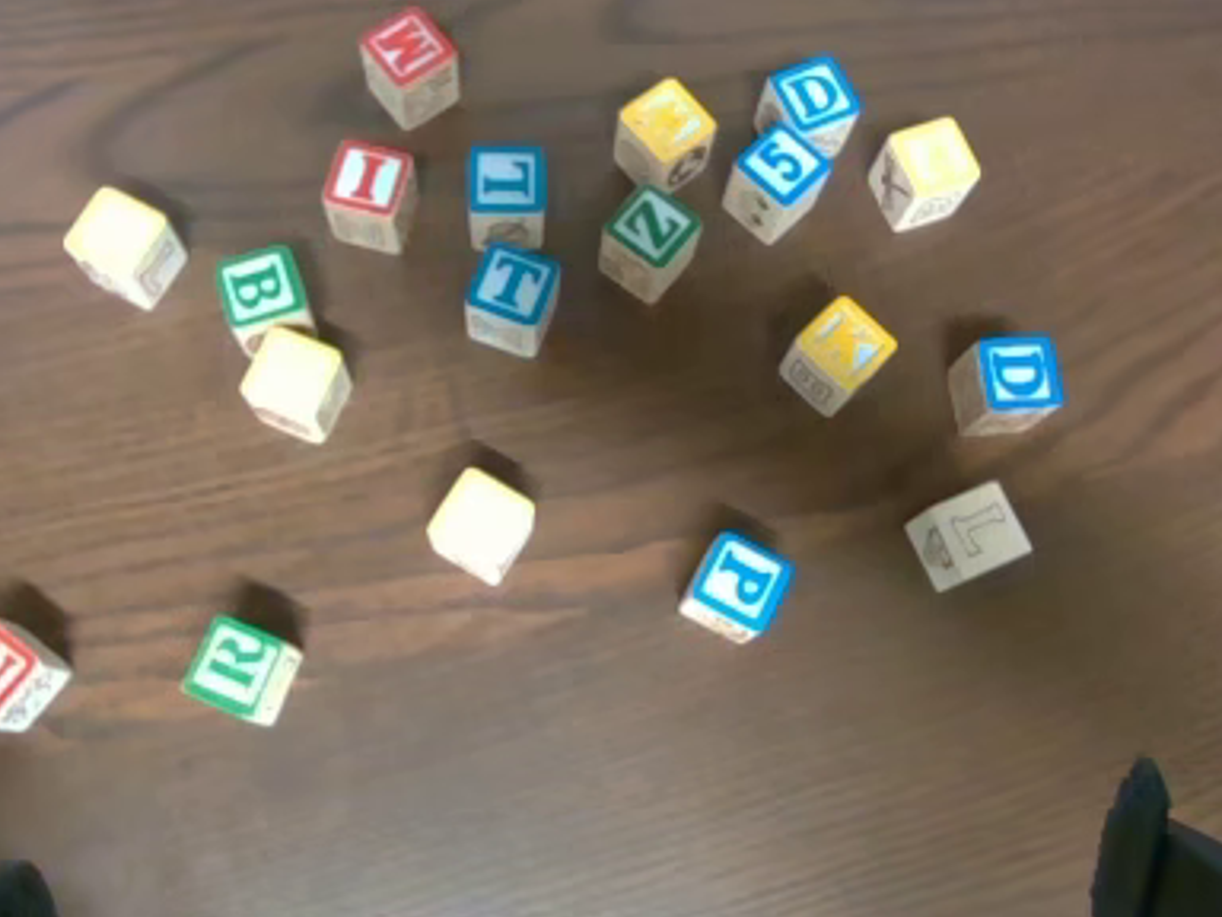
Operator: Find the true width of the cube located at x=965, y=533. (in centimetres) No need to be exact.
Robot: 4 centimetres.
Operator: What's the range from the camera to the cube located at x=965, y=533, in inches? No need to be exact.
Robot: 15 inches.
